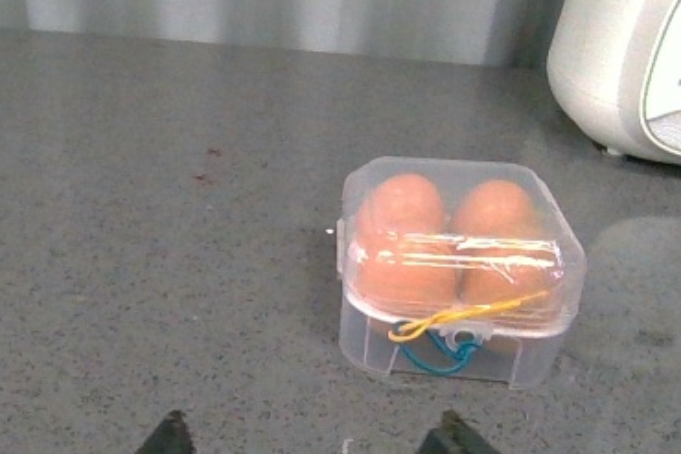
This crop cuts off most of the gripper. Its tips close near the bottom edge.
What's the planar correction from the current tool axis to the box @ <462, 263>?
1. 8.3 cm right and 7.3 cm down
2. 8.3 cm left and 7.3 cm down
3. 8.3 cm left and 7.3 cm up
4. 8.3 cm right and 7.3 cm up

1.

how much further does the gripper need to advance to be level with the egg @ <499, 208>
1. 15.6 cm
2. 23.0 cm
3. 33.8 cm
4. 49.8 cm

2.

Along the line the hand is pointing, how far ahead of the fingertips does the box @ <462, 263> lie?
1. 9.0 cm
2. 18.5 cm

2.

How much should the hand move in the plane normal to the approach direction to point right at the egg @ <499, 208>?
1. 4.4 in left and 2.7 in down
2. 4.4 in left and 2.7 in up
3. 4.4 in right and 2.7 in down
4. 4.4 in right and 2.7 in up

3.

